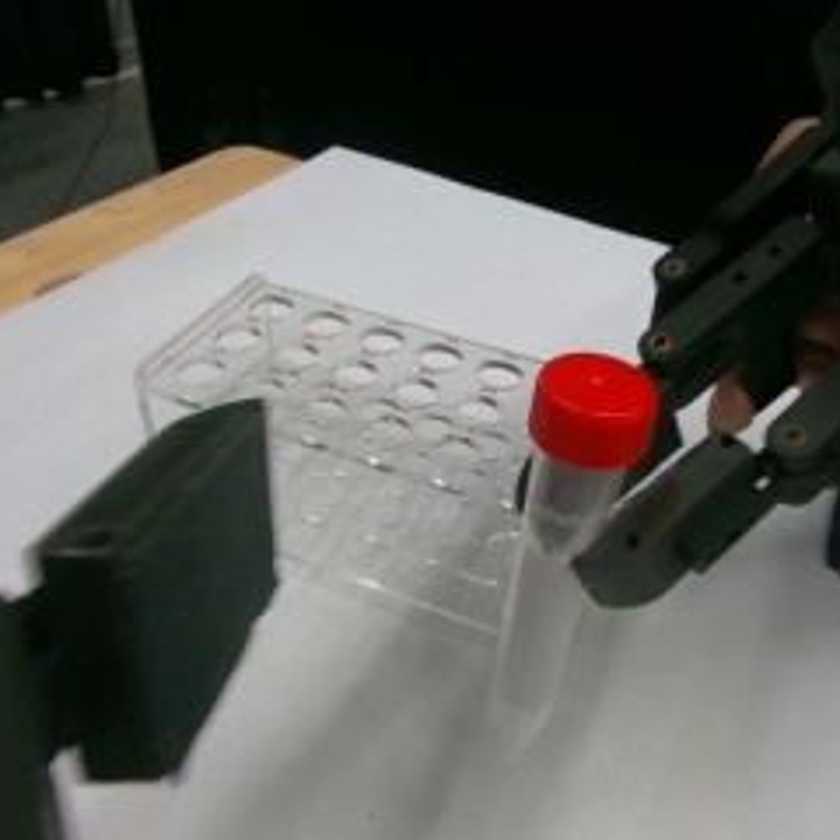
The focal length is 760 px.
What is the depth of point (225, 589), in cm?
8.5
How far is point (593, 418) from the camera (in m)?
0.123
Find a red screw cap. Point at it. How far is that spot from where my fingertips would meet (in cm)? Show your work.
Where the fingertips would meet: at (547, 471), depth ≈ 11.4 cm
Red screw cap: at (593, 411), depth ≈ 12.4 cm
Ahead = object depth - fingertip depth = 12.4 - 11.4 = 1.0 cm
Right of the fingertips ≈ 0.8 cm
Down from the fingertips ≈ -0.9 cm
Total distance = √(ahead² + right² + down²) = √(1.0² + 0.8² + (-0.9)²) = 1.6 cm
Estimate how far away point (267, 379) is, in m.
0.269
